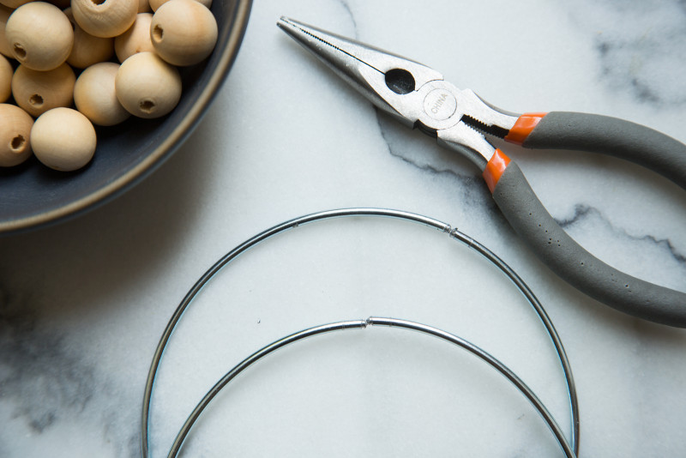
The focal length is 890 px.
- depth from camera for the wooden bead at x=147, y=86
[inches] Roughly is fine. Write numbers in words.
- nine inches
